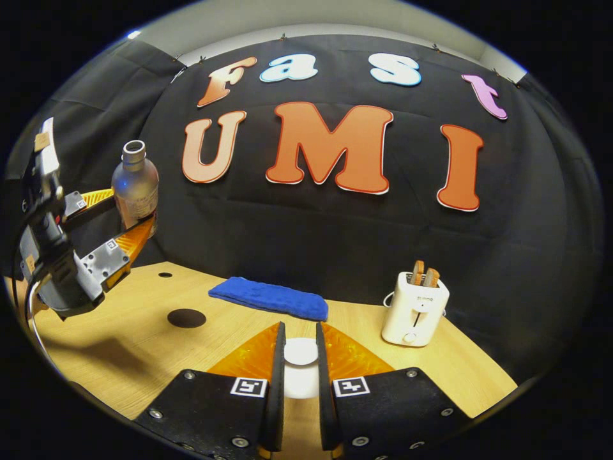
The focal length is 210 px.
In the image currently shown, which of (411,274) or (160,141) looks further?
(160,141)

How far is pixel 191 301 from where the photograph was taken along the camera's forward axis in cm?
48.7

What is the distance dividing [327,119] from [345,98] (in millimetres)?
116

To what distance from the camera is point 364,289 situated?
603mm

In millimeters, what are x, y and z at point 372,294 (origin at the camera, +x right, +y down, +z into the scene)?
(214, 231, 600)

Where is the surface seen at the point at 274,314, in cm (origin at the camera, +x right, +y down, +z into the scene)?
(-8.5, 26.1, 51.1)

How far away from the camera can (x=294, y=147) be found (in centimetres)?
58.3

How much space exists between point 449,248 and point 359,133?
18.55 inches

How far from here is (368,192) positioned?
0.552 meters

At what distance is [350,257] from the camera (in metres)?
0.597

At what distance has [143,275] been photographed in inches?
22.43

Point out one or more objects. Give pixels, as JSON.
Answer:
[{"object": "wooden table", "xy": [143, 358]}, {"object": "white teacup lid", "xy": [301, 352]}]

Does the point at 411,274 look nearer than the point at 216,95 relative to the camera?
Yes

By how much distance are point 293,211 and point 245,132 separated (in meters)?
0.360

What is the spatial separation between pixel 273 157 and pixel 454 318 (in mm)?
867

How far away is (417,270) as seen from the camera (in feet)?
1.452

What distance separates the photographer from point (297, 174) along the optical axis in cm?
59.3
